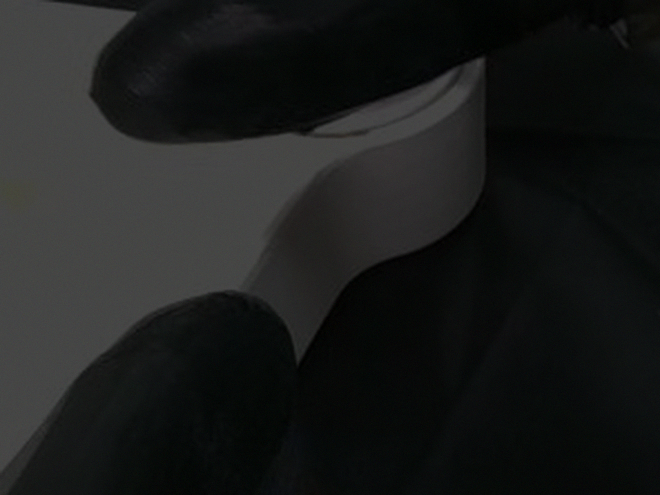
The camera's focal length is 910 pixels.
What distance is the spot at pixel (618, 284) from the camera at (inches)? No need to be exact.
approx. 7 inches

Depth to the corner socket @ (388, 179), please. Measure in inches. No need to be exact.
approx. 7 inches

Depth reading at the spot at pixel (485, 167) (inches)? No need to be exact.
approx. 8 inches

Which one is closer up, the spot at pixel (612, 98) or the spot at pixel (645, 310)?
the spot at pixel (645, 310)

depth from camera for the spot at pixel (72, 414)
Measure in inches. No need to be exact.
approx. 3 inches

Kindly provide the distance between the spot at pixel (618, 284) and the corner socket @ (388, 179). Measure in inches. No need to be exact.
approx. 2 inches

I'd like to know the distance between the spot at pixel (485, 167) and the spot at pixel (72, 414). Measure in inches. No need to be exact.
approx. 5 inches

